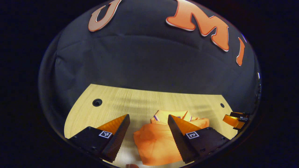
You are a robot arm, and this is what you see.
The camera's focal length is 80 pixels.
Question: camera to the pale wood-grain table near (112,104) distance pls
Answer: approx. 33.7 centimeters

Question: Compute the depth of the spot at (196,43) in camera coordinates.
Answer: approx. 22.6 centimeters

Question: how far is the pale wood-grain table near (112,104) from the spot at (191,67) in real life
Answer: approx. 45.2 centimeters

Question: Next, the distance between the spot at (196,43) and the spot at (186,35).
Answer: approx. 5.7 centimeters

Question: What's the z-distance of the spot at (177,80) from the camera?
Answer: approx. 39.3 centimeters

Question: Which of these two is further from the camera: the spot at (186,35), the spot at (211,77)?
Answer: the spot at (211,77)

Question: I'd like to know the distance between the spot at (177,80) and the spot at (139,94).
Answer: approx. 23.7 centimeters

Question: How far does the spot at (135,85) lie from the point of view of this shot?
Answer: approx. 42.8 centimeters

